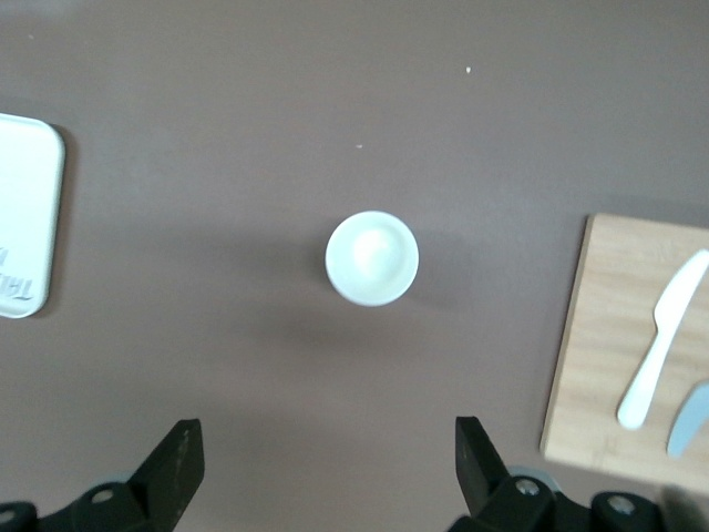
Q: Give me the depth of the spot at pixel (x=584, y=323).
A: 15.7 inches
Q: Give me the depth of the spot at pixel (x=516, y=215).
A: 16.2 inches
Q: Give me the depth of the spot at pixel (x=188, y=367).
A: 18.3 inches
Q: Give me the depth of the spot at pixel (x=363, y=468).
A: 17.6 inches
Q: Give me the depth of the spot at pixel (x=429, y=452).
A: 17.2 inches
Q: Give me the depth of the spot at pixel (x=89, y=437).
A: 19.1 inches
